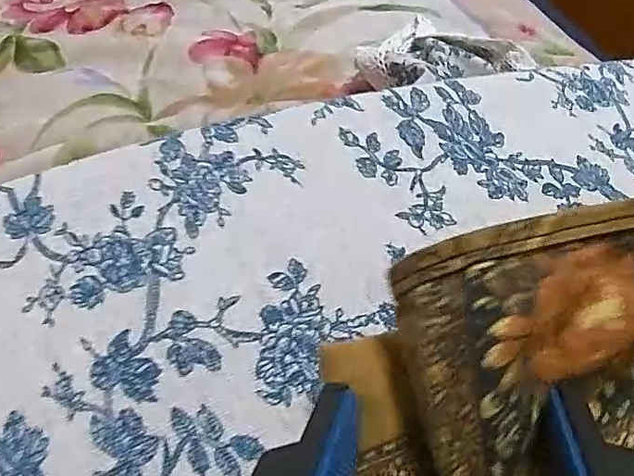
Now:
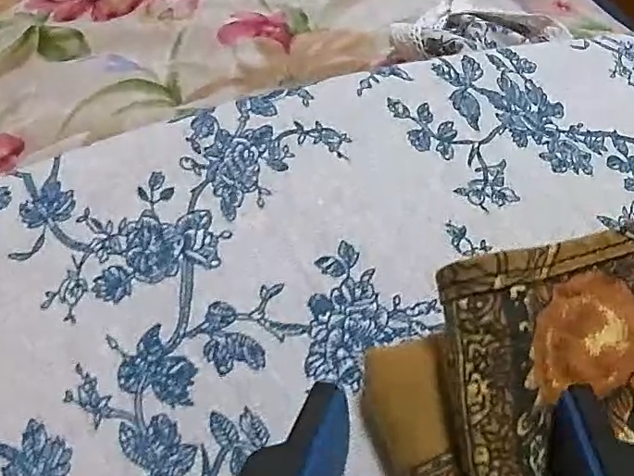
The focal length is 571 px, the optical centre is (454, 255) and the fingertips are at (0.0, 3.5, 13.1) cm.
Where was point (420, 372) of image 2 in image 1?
[372, 366]
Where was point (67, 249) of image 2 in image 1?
[46, 259]
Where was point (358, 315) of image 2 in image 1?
[304, 325]
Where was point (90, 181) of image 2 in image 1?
[68, 197]
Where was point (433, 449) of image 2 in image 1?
[379, 438]
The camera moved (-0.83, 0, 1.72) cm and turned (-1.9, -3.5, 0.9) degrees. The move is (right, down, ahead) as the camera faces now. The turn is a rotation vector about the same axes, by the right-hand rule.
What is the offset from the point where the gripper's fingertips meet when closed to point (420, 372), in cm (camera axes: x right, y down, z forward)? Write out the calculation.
Same point in image 1: (372, 366)
Lens distortion: too large to triangulate
Depth ≈ 12.4 cm
Right of the camera = (x - centre x) × depth / focal length = (420 - 454) × 12.4 / 571 = -0.7 cm
Down from the camera = (y - centre y) × depth / focal length = (372 - 255) × 12.4 / 571 = 2.5 cm
From the fingertips = (right, down, depth) - fingertips = (-0.7, 2.5, 12.4) - (0.0, 3.5, 13.1) = (-0.7, -1.0, -0.7) cm
Between the fingers? maybe
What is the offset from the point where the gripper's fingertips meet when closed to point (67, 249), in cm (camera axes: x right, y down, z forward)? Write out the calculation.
Same point in image 1: (46, 259)
Lens distortion: too large to triangulate
Depth ≈ 13.2 cm
Right of the camera ≈ -10.8 cm
Down from the camera ≈ -0.2 cm
From the fingertips = (right, down, depth) - fingertips = (-10.8, -0.2, 13.2) - (0.0, 3.5, 13.1) = (-10.8, -3.7, 0.1) cm
Between the fingers? no
